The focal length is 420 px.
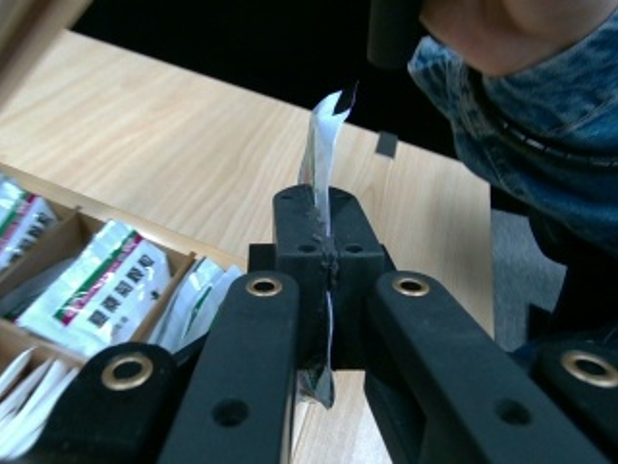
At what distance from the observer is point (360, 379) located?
269 millimetres

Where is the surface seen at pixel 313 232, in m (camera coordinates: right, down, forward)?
(0.001, 0.000, 0.098)

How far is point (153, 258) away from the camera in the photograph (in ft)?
0.689

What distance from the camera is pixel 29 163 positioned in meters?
0.336

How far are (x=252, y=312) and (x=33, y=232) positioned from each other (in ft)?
0.629

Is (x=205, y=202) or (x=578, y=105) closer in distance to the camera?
(x=578, y=105)

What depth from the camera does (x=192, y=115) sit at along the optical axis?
1.423 ft

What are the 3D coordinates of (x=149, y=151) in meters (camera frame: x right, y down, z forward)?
(-0.147, -0.074, 0.378)

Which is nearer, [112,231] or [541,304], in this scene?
[112,231]

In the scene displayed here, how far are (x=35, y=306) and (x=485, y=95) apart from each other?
25.3cm

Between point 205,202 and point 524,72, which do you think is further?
point 205,202

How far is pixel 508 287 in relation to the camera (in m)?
1.244

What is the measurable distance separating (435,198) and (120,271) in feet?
1.031

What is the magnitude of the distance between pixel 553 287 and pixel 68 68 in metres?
1.334

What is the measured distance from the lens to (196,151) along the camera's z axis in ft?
1.289

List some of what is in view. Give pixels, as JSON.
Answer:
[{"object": "thin white sachet", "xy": [319, 145]}]

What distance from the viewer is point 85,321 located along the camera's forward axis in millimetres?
180

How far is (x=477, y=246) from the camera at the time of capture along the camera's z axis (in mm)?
383
